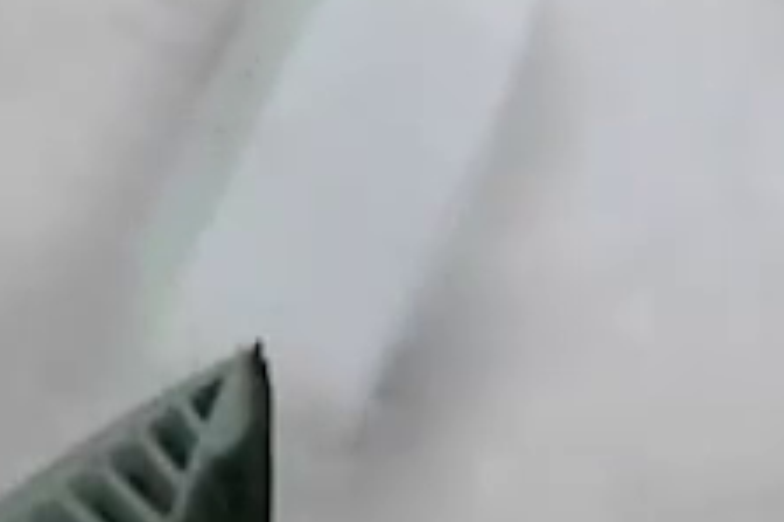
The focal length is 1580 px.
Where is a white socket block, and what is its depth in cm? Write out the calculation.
Position in the image: (348, 120)
Endpoints: (217, 67), (474, 177)
Size in pixels = √((474 − 217)² + (177 − 67)²) = 280 px
Real size ≈ 3.1 cm
Distance = focal length × real size ÷ size in pixels = 1580 × 3.1 ÷ 280 = 17.5 cm
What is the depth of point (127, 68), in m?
0.170
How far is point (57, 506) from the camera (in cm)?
10.6
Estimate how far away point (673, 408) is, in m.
0.186
